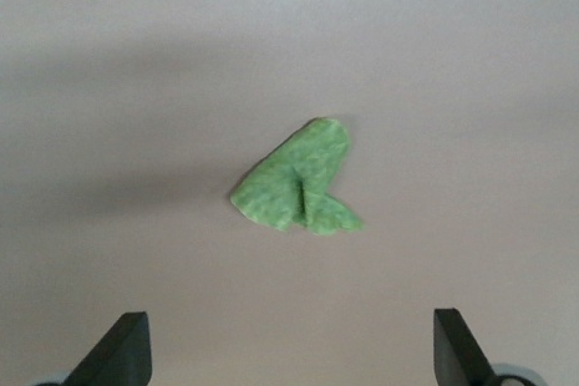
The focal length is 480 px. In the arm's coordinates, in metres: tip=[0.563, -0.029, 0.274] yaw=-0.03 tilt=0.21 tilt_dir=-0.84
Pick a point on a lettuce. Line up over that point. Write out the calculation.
Lettuce: pixel (319, 171)
Going straight down, the gripper lands at: (264, 129)
Error right in the picture ≈ 0.045 m
Error up in the picture ≈ -0.036 m
Picture right, in the arm's axes = (cos(yaw), sin(yaw)) = (cos(-0.03), sin(-0.03)) = (1.000, -0.030)
Picture up, in the arm's axes = (-sin(yaw), cos(yaw)) = (0.030, 1.000)
Move = error right × picture right + error up × picture up = 0.045 × (1.000, -0.030) + (-0.036) × (0.030, 1.000) = (0.044, -0.037) m
Goal = tip + move = (0.563, -0.029) + (0.044, -0.037) = (0.607, -0.066) m
Distance to move = √(0.044² + (-0.037)²) = 0.057 m
Lined up to begin with (within 0.02 m)? 0.057 ≥ 0.02, so no
